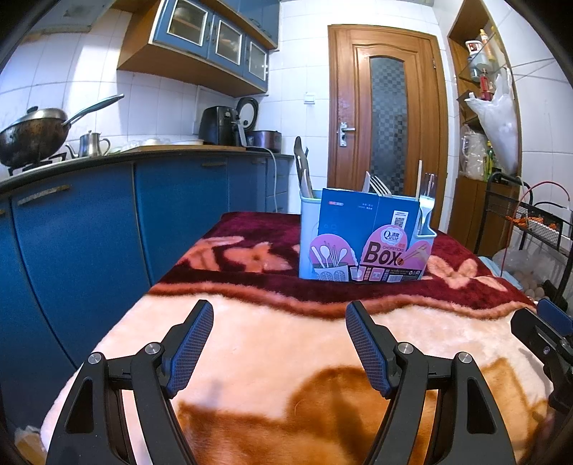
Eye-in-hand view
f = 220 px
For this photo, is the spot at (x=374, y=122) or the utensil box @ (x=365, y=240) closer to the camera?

utensil box @ (x=365, y=240)

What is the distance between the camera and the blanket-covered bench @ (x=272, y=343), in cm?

17.1

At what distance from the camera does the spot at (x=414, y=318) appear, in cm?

19.0

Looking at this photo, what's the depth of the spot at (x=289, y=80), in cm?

134.1

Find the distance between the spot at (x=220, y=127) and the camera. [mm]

1062

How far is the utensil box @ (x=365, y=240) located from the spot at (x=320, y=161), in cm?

140.0

